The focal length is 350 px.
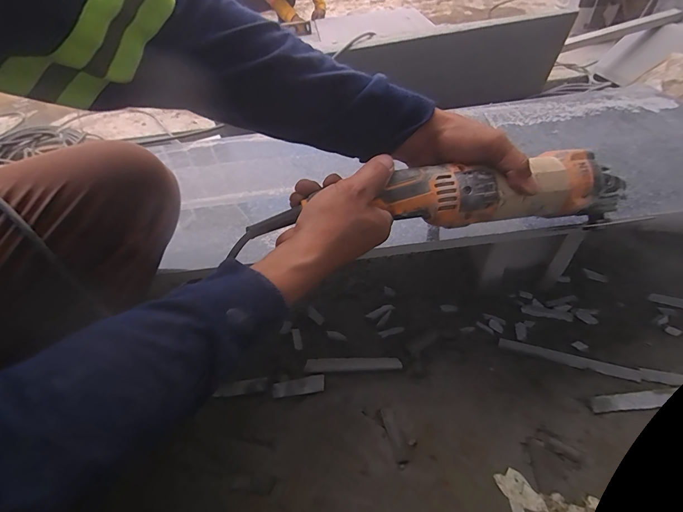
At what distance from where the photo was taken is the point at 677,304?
590mm

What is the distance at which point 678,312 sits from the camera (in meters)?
0.580

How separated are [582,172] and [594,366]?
31.9 centimetres

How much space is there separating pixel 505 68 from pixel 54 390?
1.653 m

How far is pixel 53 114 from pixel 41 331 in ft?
6.148

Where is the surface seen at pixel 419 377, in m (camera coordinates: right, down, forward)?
(0.119, 0.184, 0.534)

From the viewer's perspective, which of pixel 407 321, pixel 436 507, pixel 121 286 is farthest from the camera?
pixel 407 321

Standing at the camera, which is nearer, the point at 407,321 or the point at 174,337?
the point at 174,337

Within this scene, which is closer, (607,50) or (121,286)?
(121,286)

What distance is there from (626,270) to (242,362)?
0.710 metres

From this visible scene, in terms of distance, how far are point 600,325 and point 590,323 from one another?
0.55 inches

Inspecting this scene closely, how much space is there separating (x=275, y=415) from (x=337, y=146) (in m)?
0.383

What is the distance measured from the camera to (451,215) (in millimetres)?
353

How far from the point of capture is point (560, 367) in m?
0.527

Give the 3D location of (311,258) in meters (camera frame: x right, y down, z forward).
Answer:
(-0.024, 0.002, 0.280)

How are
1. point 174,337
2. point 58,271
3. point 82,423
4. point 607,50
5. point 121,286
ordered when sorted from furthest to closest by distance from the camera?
point 607,50
point 121,286
point 58,271
point 174,337
point 82,423

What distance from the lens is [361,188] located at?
0.310m

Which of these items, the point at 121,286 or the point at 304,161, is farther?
the point at 304,161

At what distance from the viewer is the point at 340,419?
1.639 feet

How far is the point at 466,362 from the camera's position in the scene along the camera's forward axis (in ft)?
1.792

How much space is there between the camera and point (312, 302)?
2.139 feet

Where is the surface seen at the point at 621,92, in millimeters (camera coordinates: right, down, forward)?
(564, -330, 708)

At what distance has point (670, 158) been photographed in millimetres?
538
